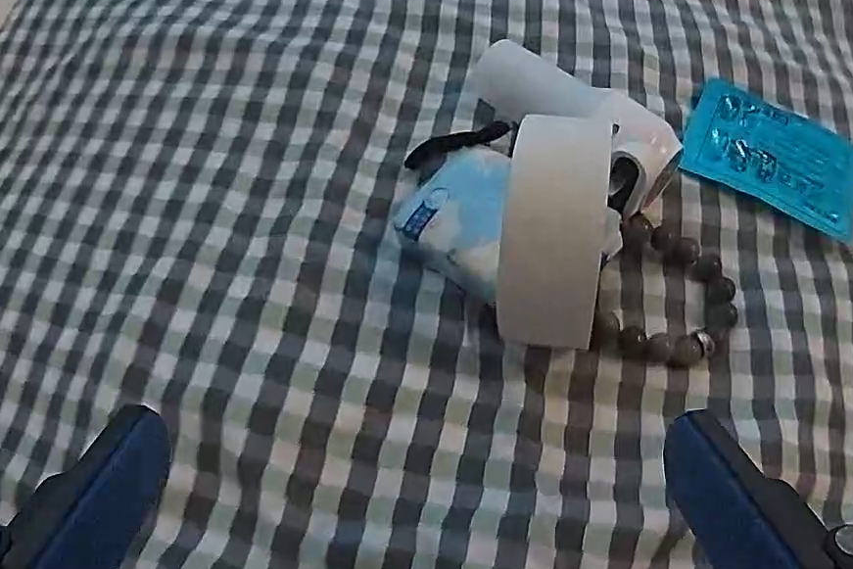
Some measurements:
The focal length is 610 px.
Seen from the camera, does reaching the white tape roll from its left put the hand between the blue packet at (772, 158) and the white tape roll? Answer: no
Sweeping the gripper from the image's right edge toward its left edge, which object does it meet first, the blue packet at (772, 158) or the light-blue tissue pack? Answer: the blue packet
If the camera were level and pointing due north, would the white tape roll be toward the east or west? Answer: east
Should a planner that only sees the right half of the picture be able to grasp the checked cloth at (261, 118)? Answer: no
